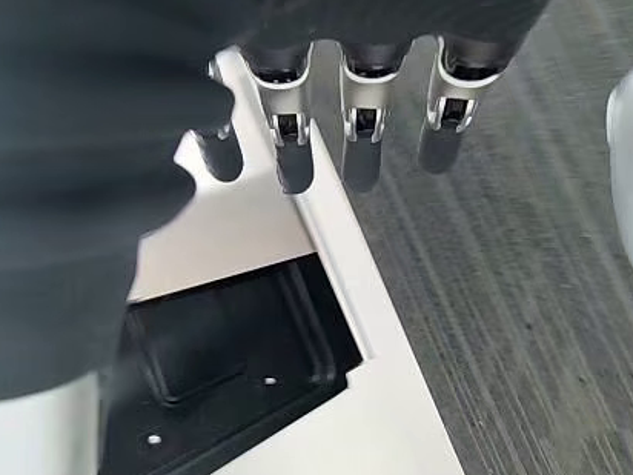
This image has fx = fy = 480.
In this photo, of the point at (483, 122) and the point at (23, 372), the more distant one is the point at (483, 122).
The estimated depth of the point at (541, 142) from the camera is 62.6cm.
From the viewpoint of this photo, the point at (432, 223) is 75.7cm away.
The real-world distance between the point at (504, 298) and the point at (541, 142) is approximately 22.3cm.
